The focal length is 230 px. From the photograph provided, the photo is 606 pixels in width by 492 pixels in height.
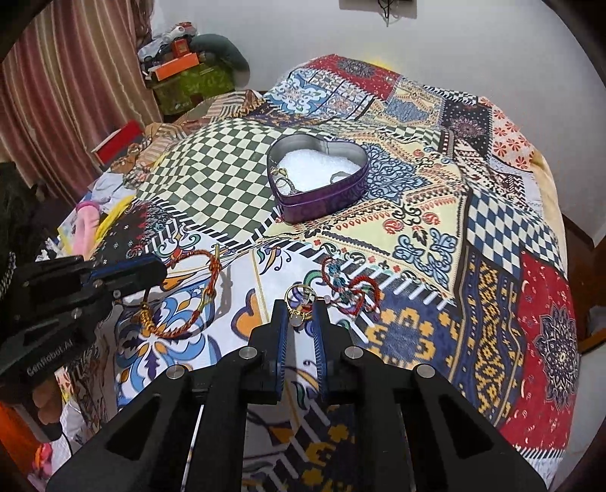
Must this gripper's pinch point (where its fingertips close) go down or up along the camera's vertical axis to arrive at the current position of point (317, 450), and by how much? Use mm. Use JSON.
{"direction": "down", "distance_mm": 53}

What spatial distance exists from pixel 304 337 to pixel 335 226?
0.275 feet

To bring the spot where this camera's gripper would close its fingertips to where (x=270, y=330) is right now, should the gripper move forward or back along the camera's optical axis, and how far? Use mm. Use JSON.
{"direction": "back", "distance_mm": 35}

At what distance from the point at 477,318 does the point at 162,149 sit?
3.100ft

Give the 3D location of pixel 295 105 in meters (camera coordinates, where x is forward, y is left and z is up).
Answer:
(0.427, -0.002, 0.307)

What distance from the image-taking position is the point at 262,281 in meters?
0.147

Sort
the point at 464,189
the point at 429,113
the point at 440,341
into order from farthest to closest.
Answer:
the point at 429,113, the point at 464,189, the point at 440,341

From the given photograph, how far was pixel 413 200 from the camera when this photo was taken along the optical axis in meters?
0.181

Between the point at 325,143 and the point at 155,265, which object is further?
the point at 325,143

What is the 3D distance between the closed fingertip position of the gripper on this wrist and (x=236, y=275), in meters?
0.050

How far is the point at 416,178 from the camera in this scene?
210 mm

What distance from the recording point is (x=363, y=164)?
0.210m

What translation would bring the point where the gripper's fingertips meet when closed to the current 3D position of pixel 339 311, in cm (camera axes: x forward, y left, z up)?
(0.3, -2.5, 0.1)

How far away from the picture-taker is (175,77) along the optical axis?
1033mm

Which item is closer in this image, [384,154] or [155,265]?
[155,265]

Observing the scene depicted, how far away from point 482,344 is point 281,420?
13.9cm

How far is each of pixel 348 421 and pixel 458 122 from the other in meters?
0.660

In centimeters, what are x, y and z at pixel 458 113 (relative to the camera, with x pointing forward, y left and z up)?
(43.1, -43.4, 36.4)

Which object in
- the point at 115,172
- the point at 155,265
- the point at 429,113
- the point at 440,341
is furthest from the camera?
the point at 115,172

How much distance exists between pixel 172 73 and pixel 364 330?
5.393 feet

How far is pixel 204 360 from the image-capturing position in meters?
0.112

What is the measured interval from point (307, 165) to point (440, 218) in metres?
0.137

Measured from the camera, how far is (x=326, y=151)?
0.775 ft

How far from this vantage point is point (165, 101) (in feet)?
4.082

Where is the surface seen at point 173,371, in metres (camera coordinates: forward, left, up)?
(0.064, 0.042, -0.042)

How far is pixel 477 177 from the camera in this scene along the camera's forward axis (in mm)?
256
